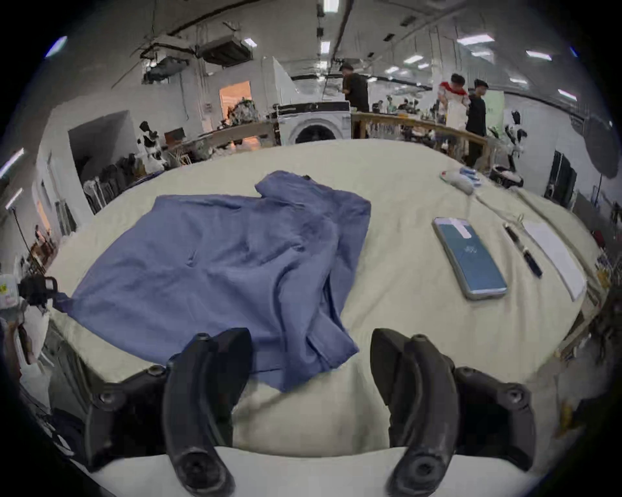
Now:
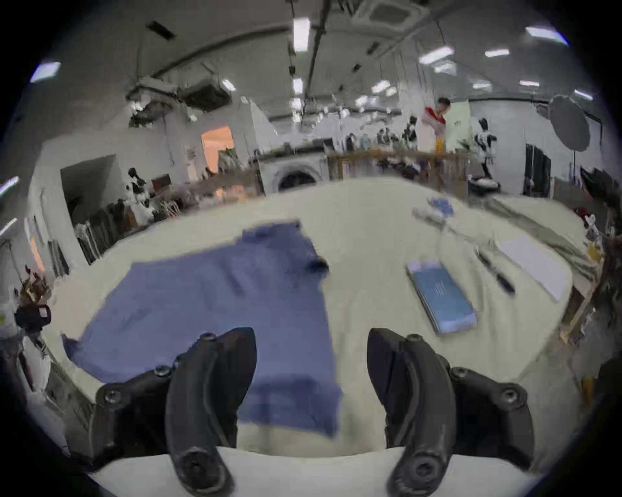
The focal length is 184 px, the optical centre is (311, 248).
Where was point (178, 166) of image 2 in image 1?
[193, 120]
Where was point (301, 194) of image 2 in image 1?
[320, 146]
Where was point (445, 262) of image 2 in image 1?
[474, 226]
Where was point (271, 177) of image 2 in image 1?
[290, 131]
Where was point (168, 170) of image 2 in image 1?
[182, 123]
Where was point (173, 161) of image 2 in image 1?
[188, 115]
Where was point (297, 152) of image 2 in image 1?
[320, 107]
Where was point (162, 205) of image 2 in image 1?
[174, 158]
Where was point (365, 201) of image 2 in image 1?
[389, 158]
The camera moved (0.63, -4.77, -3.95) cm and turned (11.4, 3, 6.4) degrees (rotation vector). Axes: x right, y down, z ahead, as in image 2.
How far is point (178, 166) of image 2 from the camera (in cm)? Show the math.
Match in image 1: (193, 120)
Lens distortion: too large to triangulate
Estimated depth: about 469.3 cm
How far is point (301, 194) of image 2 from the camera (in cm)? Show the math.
Match in image 1: (320, 146)
Lens distortion: too large to triangulate
Estimated depth: about 94.8 cm
